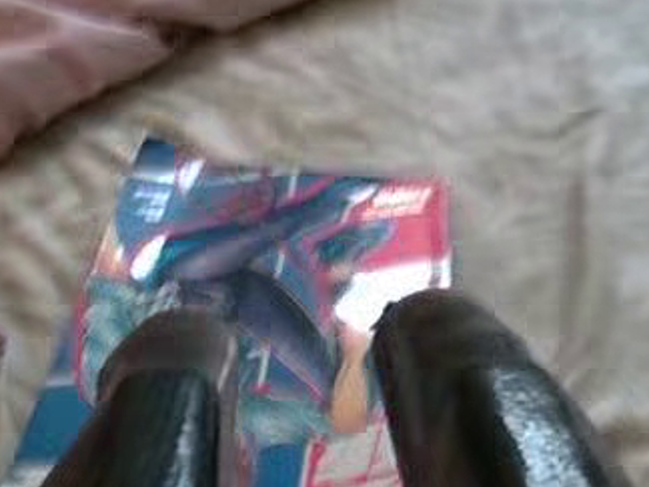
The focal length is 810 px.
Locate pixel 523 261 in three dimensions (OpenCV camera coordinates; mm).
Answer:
(89, 9, 366)

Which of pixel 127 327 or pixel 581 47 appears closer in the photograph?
pixel 127 327

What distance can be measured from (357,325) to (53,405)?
0.122 meters

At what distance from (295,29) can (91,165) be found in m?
0.180

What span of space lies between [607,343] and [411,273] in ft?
0.281

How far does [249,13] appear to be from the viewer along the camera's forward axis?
1.673ft

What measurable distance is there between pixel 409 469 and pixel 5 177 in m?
0.357

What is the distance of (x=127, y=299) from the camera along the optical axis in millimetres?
321

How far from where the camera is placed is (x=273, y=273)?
13.45 inches

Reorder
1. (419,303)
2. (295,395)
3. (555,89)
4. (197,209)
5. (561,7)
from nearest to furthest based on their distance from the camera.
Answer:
(419,303), (295,395), (197,209), (555,89), (561,7)

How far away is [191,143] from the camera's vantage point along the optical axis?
42.8 cm

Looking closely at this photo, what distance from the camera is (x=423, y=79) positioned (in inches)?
19.17

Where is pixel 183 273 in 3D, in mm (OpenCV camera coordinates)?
(-61, 13, 336)

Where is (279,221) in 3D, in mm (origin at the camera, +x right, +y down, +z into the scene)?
(-22, -9, 368)

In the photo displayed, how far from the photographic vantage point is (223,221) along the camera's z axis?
0.364m

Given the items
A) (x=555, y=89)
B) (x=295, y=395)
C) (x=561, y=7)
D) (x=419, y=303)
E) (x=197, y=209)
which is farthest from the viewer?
(x=561, y=7)

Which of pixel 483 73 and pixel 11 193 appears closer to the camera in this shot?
pixel 11 193

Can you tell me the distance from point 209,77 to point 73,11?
82 millimetres

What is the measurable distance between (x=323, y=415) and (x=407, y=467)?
8.14 inches

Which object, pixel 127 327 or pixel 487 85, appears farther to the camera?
pixel 487 85

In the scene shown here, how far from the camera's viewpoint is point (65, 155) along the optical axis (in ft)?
1.354

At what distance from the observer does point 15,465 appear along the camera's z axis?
0.257m

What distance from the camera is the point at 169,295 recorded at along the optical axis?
1.067 feet
